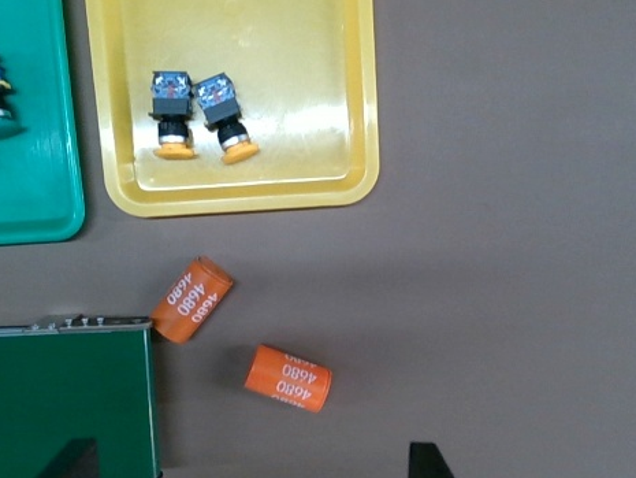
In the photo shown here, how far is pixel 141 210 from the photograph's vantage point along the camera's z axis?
0.508 meters

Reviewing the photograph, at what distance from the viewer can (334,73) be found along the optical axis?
53.6 cm

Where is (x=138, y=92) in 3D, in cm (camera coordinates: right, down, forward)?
(-17.8, -14.5, 52.2)

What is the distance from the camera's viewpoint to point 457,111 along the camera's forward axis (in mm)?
550

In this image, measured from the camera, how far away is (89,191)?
1.727ft

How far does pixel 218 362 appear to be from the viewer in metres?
0.555

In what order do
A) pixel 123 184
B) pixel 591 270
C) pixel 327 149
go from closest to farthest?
1. pixel 123 184
2. pixel 327 149
3. pixel 591 270

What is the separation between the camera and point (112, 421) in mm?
481

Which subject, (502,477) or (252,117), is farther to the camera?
(502,477)

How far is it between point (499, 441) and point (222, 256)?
37.0 centimetres

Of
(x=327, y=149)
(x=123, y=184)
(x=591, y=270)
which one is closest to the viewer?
(x=123, y=184)

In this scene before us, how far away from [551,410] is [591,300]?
0.129 meters

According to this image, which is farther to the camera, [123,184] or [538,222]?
[538,222]

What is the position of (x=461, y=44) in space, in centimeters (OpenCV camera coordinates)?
(14.3, -19.4, 54.4)

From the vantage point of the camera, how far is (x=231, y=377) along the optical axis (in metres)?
0.558

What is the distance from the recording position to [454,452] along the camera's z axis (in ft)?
1.922

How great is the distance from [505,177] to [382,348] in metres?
0.220

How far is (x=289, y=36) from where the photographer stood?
529 mm

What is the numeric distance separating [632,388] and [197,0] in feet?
2.033

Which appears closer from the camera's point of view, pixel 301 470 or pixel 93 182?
pixel 93 182

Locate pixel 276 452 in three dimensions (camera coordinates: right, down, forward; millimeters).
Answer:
(-45, 235, 569)

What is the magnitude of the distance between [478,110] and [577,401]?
33.9cm

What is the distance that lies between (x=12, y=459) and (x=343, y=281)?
14.29 inches
